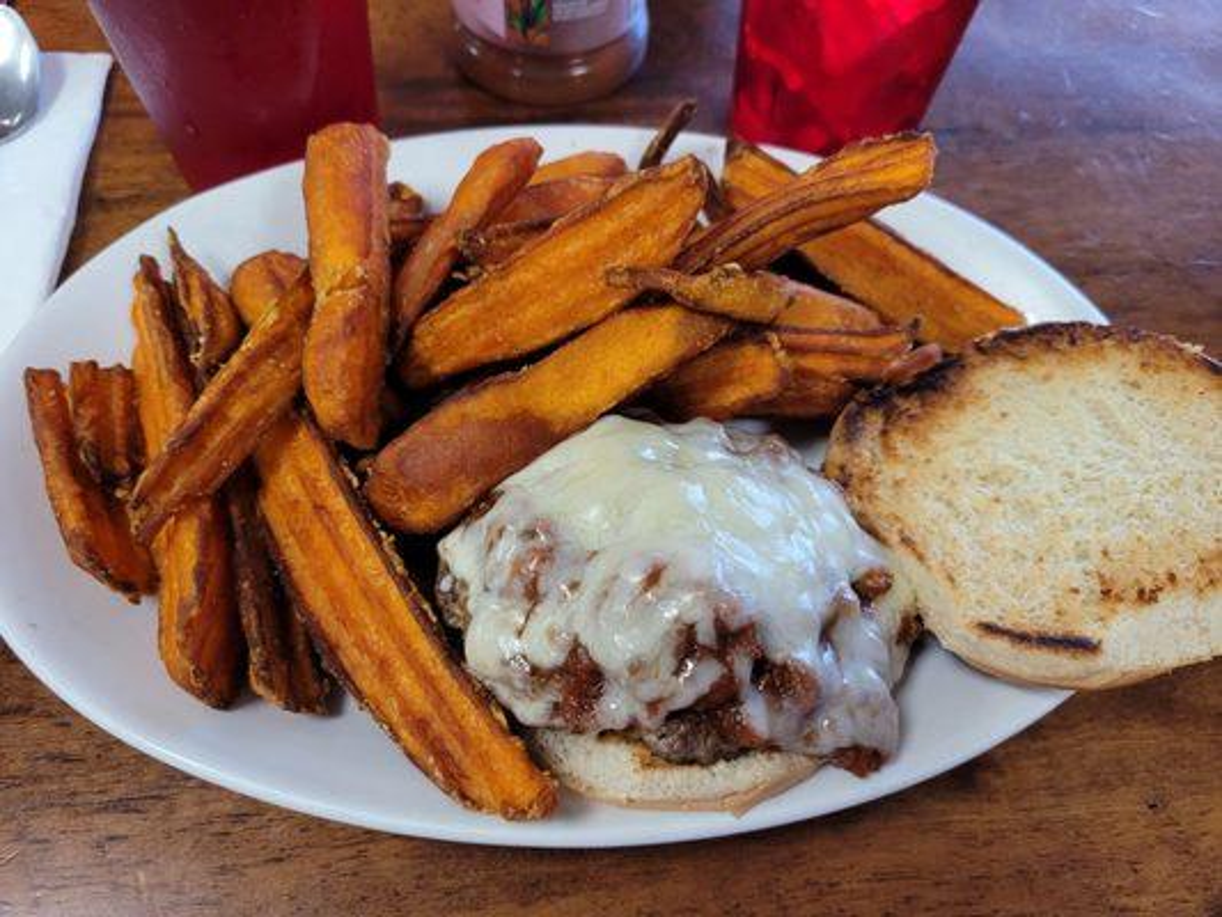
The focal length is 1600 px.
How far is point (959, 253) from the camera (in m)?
0.45
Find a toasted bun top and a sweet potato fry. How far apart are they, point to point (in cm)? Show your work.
Toasted bun top: pixel (1051, 503), depth: about 38.5 cm
Sweet potato fry: pixel (191, 526), depth: about 36.1 cm
Gap in the image plane: about 20.1 cm
Depth gap = 38.5 - 36.1 = 2.4 cm
Straight-line distance = sqrt(gap in the image plane^2 + depth gap^2) = sqrt(20.1^2 + 2.4^2) = 20.2 cm
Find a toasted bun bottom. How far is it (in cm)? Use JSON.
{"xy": [663, 778], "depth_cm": 34.8}
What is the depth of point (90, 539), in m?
0.36
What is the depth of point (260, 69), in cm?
46.2
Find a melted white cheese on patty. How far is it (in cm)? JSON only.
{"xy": [677, 578], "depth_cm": 33.9}
